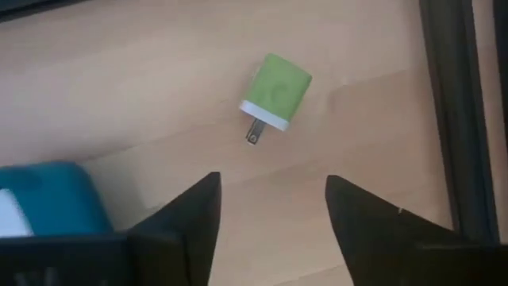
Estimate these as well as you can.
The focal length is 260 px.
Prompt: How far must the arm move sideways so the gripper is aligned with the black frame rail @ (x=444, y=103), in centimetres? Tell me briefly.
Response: Estimate: 13.1 cm right.

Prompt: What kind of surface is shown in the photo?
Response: A light wood-look surface

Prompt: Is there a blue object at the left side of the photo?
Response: Yes, part of a blue object is visible at the left side.

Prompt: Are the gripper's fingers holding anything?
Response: No, the gripper's fingers are open and empty.

